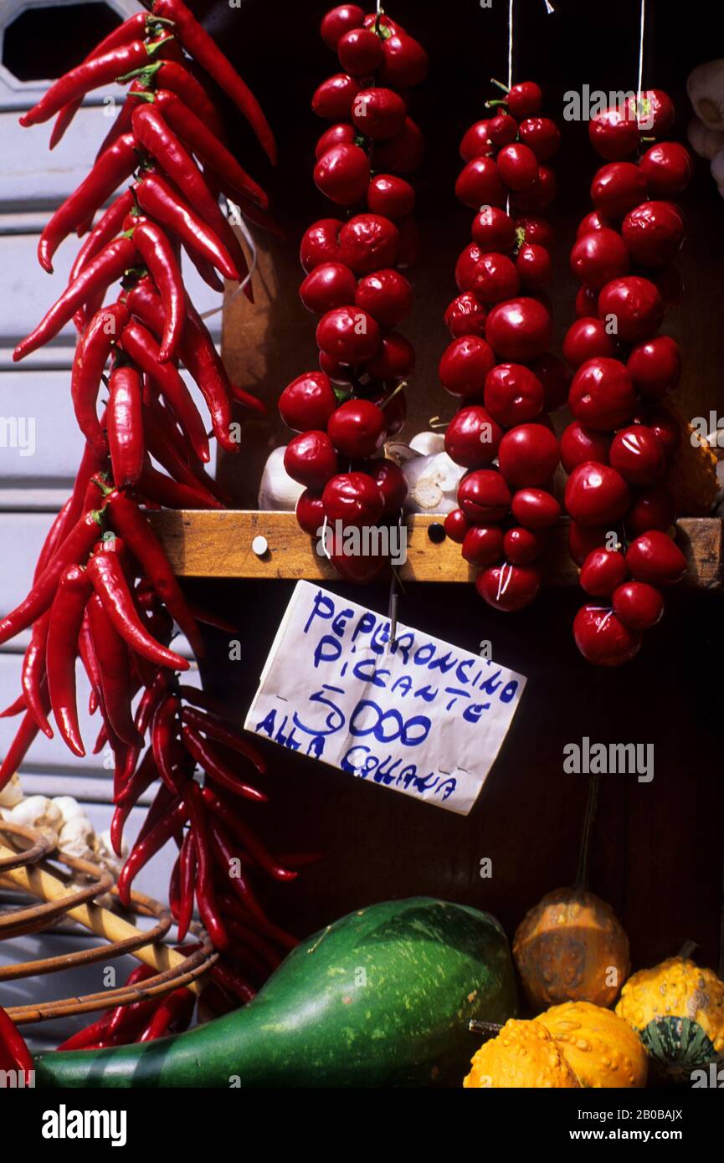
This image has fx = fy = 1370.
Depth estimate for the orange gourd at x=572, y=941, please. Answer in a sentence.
The distance from the camera to the orange gourd at x=572, y=941 is 78.2 cm.
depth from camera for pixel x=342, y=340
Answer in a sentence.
The depth of pixel x=342, y=340 is 70.2 cm.
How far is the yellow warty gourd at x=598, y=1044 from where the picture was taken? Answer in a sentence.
The yellow warty gourd at x=598, y=1044 sits 71.1 cm from the camera.
